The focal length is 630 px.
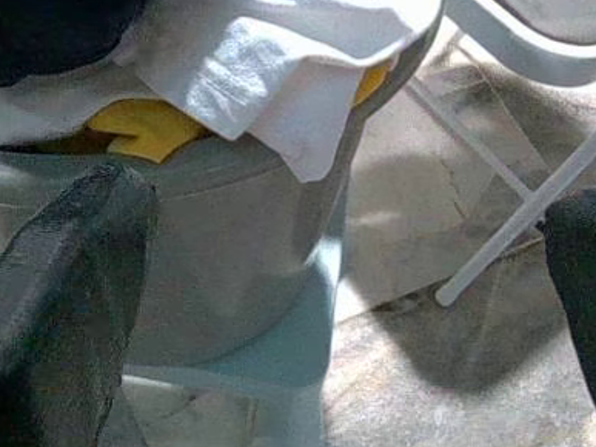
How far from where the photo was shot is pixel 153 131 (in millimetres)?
218

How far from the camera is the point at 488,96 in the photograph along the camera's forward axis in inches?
41.58

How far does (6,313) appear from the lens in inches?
2.43

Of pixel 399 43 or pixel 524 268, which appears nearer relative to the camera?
pixel 399 43

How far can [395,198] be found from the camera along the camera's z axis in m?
0.941

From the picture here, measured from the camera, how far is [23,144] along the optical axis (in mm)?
220

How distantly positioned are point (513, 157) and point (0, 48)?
92.4cm

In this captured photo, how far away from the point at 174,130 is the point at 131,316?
0.135 m

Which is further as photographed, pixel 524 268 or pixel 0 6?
pixel 524 268

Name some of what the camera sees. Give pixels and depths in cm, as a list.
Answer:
- white cloth [276, 67]: 19.3 cm

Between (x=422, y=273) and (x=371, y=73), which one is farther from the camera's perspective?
(x=422, y=273)

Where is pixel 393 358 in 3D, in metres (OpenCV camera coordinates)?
(0.123, 0.173, 0.811)

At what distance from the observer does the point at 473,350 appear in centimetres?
82.3

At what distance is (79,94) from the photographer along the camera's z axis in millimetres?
215

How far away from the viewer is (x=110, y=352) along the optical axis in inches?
3.28

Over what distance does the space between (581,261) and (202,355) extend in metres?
0.416

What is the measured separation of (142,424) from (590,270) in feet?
2.414

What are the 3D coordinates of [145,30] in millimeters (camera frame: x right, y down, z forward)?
(-50, -64, 202)
